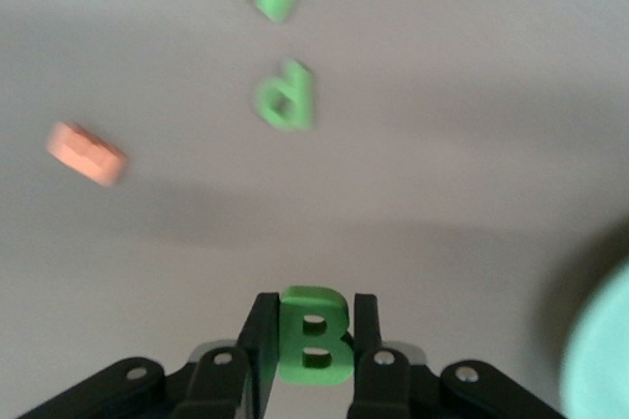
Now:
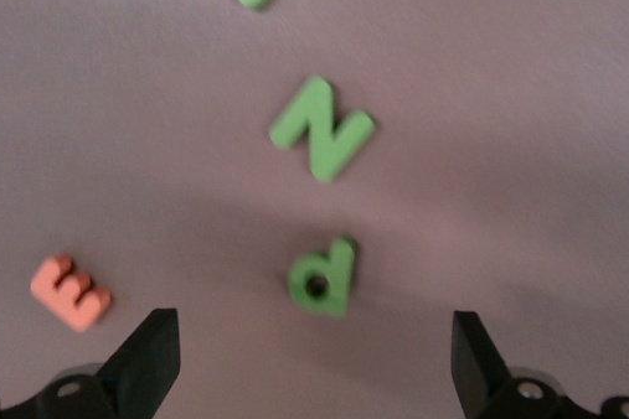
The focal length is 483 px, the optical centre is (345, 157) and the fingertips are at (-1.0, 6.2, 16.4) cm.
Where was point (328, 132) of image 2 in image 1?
out of view
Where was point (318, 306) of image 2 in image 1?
[286, 121]
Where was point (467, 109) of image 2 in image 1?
out of view
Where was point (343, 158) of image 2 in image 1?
out of view
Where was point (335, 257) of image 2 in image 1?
[294, 80]
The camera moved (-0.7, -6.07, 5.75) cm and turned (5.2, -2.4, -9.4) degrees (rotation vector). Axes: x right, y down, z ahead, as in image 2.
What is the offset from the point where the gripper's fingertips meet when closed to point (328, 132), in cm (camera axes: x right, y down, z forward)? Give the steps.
Match in image 1: out of view, so can't triangulate
Depth by eye ≈ 18.3 cm
Right of the camera = (x − centre x) × depth / focal length = (328 − 345) × 18.3 / 483 = -0.6 cm
Down from the camera = (y − centre y) × depth / focal length = (132 − 157) × 18.3 / 483 = -0.9 cm
Offset = (right, down, depth) − fingertips = (-0.6, -0.9, 18.3) − (-1.0, 6.2, 16.4) = (0.4, -7.1, 1.9) cm
Would the fingertips close on that exact spot? no
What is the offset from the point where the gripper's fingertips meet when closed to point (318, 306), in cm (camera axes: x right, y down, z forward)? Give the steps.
Match in image 1: (286, 121)
Lens distortion: small
With the camera's turn undone = (286, 121) rotated by (-5.2, 2.4, 9.4) degrees = (310, 157)
Disparity in y = 157 − 306 = -149 px
Pixels from centre = 157 − 157 = 0 px
Depth = (focal length × move down − pixels from centre × move ahead) / disparity = (483 × (-6.07) − 0 × 5.75) / (-149) = (-2931.81 − 0) / (-149) = -2931.81 / (-149) = 19.7 cm
Right of the camera = (x − centre x) × depth / focal length = (318 − 345) × 19.7 / 483 = -1.1 cm
Down from the camera = (y − centre y) × depth / focal length = (306 − 157) × 19.7 / 483 = 6.1 cm
Offset = (right, down, depth) − fingertips = (-1.1, 6.1, 19.7) − (-1.0, 6.2, 16.4) = (-0.1, -0.1, 3.3) cm
Would the fingertips close on that exact spot? no
